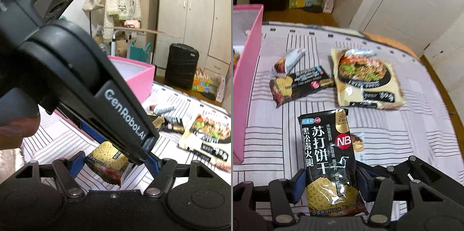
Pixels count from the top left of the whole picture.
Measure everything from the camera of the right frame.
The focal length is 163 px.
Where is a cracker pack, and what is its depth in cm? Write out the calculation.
Pixel: (329, 156)
Opposite edges: (306, 169), (355, 160)
Size in the image = √((355 - 306)² + (169 - 160)²) = 50 px
Real size ≈ 4.4 cm
Distance from the camera = focal length × real size / size in the image = 163 × 4.4 / 50 = 14.3 cm
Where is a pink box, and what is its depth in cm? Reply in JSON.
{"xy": [239, 104], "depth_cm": 18.1}
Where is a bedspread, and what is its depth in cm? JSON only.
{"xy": [404, 139], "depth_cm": 32.8}
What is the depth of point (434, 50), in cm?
135.7
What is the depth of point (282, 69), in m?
0.270
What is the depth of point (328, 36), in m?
0.406
